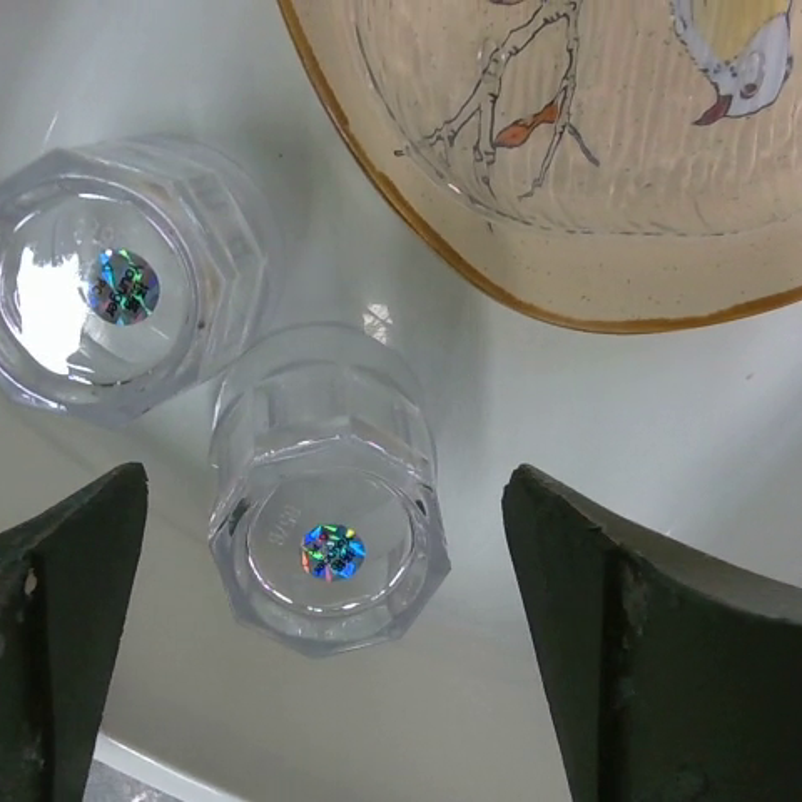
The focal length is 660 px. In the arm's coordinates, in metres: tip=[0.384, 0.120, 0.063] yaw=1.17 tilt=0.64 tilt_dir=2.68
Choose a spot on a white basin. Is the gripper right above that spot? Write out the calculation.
White basin: pixel (724, 435)
Going straight down, the gripper lands at: (323, 481)
Error right in the picture ≈ 0.126 m
Error up in the picture ≈ -0.006 m (measured parallel to the ground, though from here the point appears above the landing spot)
Picture right, in the arm's axes = (cos(yaw), sin(yaw)) = (cos(1.17), sin(1.17)) = (0.390, 0.921)
Picture up, in the arm's axes = (-sin(yaw), cos(yaw)) = (-0.921, 0.390)
Move = error right · picture right + error up · picture up = 0.126 · (0.390, 0.921) + (-0.006) · (-0.921, 0.390) = (0.055, 0.114) m
New position = tip + move = (0.384, 0.120) + (0.055, 0.114) = (0.439, 0.234) m
Length of the move = √(0.055² + 0.114²) = 0.127 m
Lined up (within 0.02 m)? 0.127 ≥ 0.02, so no
